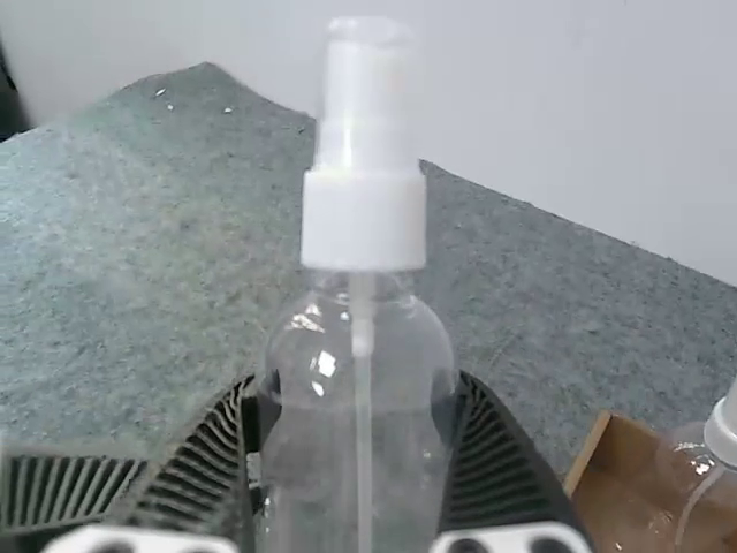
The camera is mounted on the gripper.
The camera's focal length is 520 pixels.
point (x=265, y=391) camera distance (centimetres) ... 12
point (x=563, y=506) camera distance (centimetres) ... 9
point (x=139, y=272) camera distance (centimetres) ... 45
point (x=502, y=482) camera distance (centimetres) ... 9
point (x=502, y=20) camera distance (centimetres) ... 51
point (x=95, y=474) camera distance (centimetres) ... 14
